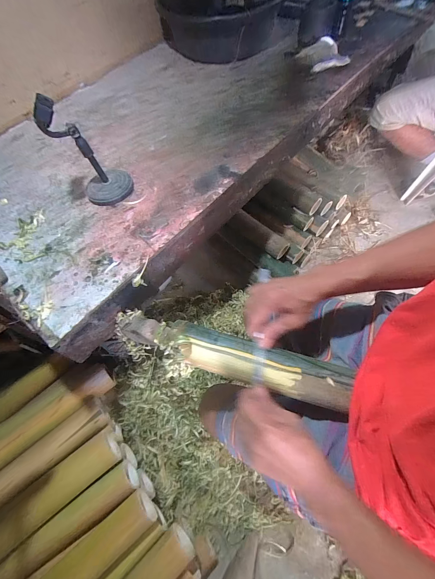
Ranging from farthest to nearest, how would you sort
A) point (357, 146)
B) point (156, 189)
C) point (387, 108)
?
point (357, 146) > point (387, 108) > point (156, 189)

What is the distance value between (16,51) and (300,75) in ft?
2.674

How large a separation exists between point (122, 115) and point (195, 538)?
3.913 feet

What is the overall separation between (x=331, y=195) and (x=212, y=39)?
2.221 feet

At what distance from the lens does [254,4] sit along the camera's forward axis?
842 millimetres

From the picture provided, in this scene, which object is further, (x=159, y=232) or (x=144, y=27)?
(x=144, y=27)

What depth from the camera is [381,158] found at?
1451 mm

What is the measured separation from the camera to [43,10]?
2.355 feet

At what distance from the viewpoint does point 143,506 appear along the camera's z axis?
0.563 metres

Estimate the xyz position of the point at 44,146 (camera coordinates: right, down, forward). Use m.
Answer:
(-0.479, -0.394, 0.722)

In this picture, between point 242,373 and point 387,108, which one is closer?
point 242,373

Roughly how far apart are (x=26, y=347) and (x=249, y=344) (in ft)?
2.335

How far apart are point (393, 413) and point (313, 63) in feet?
3.386

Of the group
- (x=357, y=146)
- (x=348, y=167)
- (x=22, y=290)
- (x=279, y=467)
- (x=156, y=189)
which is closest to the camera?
(x=279, y=467)

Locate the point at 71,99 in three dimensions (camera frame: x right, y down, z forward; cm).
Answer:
(-46.3, -60.2, 83.0)

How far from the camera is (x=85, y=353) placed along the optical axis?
52.5 centimetres

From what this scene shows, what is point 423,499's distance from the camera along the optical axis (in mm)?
285

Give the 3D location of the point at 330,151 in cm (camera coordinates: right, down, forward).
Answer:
(58.4, -71.5, 135.8)

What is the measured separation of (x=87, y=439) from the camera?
2.068 ft

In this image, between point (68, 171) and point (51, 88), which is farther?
point (51, 88)

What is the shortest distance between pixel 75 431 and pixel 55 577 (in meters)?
0.252

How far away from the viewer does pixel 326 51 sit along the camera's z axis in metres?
0.868

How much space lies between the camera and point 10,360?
2.956 feet
